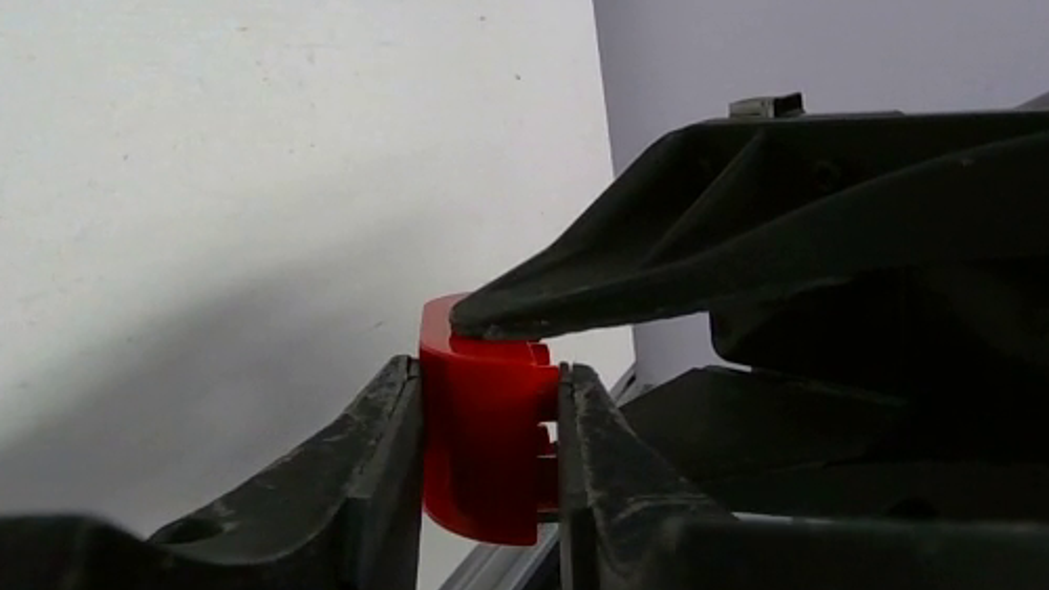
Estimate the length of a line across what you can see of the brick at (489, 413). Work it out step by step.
Physical span: about 3.3 cm
Opposite edges: (489, 343), (489, 542)
Span in pixels = 542 - 343 = 199 px
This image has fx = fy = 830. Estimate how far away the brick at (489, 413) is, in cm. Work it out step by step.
Distance = focal length * physical span / span in pixels = 830 * 3.3 / 199 = 13.8 cm
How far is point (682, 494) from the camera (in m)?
0.09
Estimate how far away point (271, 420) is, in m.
0.34
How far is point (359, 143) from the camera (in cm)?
39.3
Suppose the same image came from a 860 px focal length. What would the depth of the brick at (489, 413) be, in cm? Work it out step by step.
Distance = focal length * physical span / span in pixels = 860 * 3.3 / 199 = 14.3 cm
